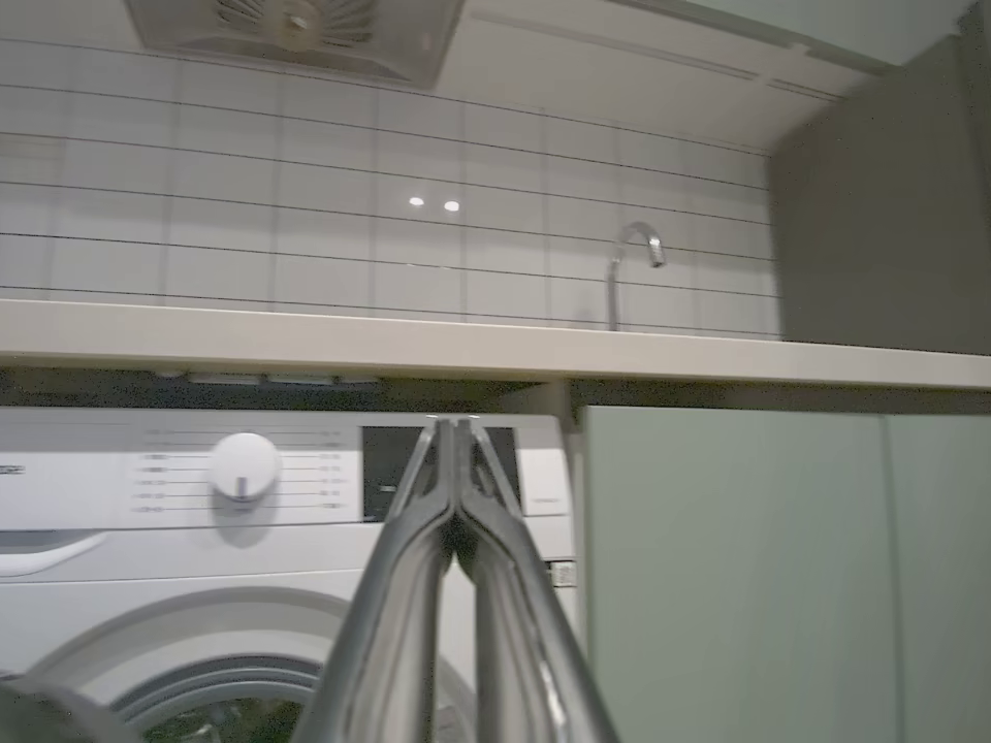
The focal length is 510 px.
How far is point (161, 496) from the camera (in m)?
0.389
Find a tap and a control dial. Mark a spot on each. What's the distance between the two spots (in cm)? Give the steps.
Tap: pixel (636, 228), depth ≈ 101.0 cm
Control dial: pixel (242, 476), depth ≈ 39.6 cm
Offset across the image ≈ 63.8 cm
Depth offset = 101.0 - 39.6 = 61.4 cm
Straight-line distance = √(offset across the image² + depth offset²) = √(63.8² + 61.4²) = 88.5 cm
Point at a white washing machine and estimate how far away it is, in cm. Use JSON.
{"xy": [54, 555], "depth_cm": 36.7}
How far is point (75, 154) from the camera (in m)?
0.786
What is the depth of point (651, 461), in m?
0.466
